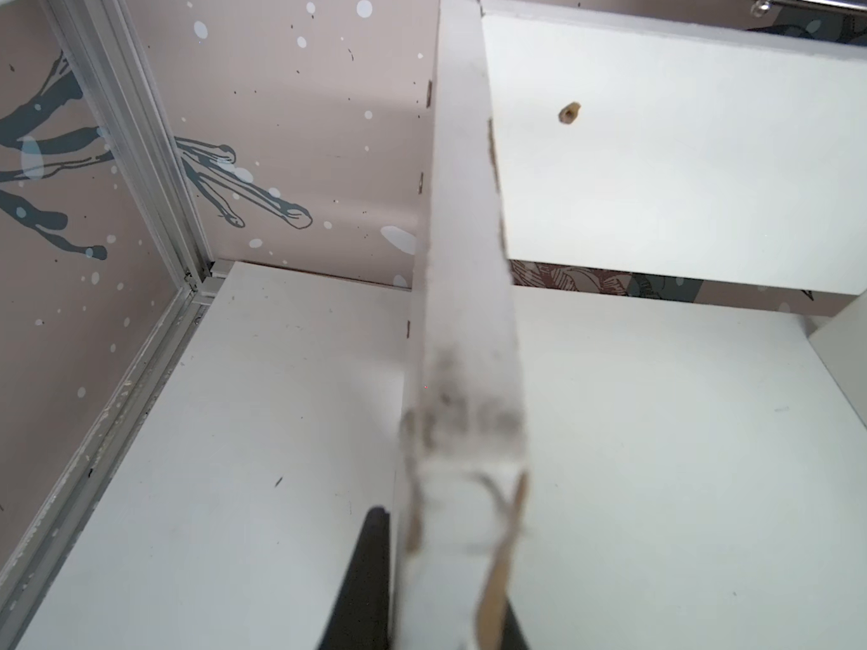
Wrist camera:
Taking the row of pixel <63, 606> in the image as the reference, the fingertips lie above it.
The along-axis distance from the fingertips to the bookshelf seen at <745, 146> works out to 8.9 cm.
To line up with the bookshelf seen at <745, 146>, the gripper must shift right.
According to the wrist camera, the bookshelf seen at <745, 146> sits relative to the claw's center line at 6.2 cm up.
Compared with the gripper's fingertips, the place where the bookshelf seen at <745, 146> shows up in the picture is higher.
